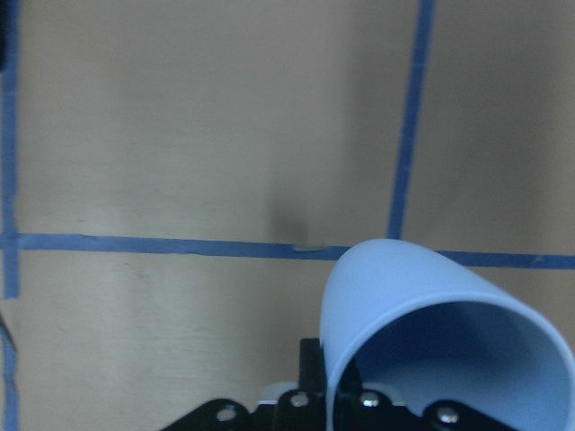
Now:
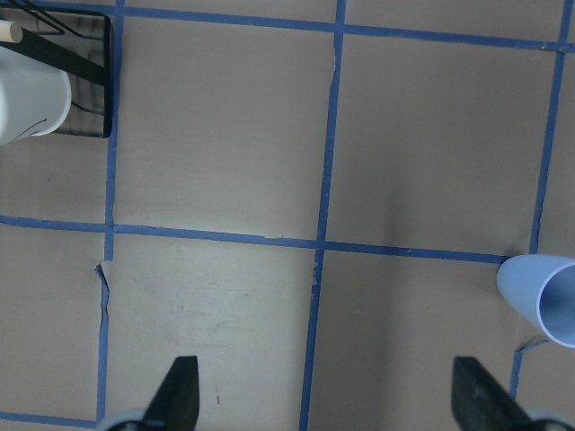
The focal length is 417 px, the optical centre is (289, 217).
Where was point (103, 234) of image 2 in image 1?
[1, 253]
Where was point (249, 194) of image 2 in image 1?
[265, 175]
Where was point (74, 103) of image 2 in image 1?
out of view
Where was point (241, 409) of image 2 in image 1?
out of view
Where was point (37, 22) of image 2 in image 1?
out of view
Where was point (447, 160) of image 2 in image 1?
out of view
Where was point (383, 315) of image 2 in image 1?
hidden
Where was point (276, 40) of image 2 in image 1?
out of view
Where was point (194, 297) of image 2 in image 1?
[171, 354]
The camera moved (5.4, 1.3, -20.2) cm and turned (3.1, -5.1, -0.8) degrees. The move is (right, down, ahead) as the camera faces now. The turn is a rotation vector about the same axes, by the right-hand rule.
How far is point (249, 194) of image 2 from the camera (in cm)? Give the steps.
Match in image 1: (265, 175)
Lens distortion: small
With the camera's turn undone = (265, 175) rotated by (-3.1, 5.1, 0.8) degrees = (303, 198)
Disparity in x = 303 − 249 = 54 px
Pixels from centre = 303 − 289 = 14 px
Depth = (focal length × move right − pixels from centre × move ahead) ÷ disparity = (417 × 5.4 − 14 × (-20.2)) ÷ 54 = (2251.8 − (-282.8)) ÷ 54 = 2534.6 ÷ 54 = 46.9 cm
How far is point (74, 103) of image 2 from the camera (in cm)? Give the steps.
Match in image 1: out of view, so can't triangulate
Depth by eye ≈ 45.1 cm
